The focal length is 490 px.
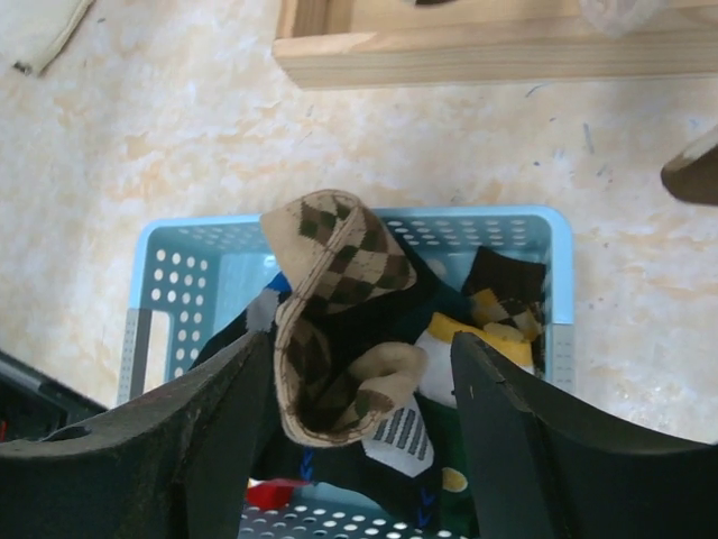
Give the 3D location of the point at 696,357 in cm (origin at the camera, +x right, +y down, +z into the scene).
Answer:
(21.5, 5.6, 29.8)

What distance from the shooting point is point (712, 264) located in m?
0.30

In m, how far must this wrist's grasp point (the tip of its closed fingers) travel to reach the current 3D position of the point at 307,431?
0.09

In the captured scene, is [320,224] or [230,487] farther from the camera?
[320,224]

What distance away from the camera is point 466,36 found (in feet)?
1.08

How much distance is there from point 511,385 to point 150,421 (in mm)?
66

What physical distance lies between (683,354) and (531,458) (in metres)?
0.29

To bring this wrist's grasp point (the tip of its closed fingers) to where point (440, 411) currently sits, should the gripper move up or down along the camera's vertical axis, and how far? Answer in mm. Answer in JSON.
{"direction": "down", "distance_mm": 63}

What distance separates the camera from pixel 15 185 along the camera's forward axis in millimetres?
542

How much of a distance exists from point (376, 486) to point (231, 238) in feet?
0.69

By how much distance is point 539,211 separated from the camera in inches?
10.34

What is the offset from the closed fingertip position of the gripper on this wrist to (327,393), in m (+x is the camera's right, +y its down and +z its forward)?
(-0.020, 0.051, 0.135)

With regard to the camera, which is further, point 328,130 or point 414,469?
point 328,130

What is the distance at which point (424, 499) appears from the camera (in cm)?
26.3

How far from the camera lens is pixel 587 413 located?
81 mm

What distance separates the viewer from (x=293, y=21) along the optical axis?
1.253 feet

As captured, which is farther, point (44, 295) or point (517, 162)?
point (44, 295)

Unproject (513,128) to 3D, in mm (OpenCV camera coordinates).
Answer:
(116, -106, 361)

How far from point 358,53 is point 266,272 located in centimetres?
18.7

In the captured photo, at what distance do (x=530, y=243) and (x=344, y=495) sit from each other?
0.705 ft

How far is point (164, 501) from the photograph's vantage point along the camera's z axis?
0.233ft

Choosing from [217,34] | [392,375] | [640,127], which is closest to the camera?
[392,375]

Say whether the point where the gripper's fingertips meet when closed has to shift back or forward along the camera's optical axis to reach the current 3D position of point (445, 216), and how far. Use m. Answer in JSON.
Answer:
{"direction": "forward", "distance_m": 0.134}

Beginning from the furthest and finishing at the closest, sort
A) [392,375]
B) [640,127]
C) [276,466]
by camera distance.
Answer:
[640,127]
[276,466]
[392,375]

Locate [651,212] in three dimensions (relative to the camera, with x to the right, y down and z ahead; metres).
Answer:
(0.198, -0.038, 0.320)

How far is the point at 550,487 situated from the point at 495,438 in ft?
0.09

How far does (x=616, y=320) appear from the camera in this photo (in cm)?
31.7
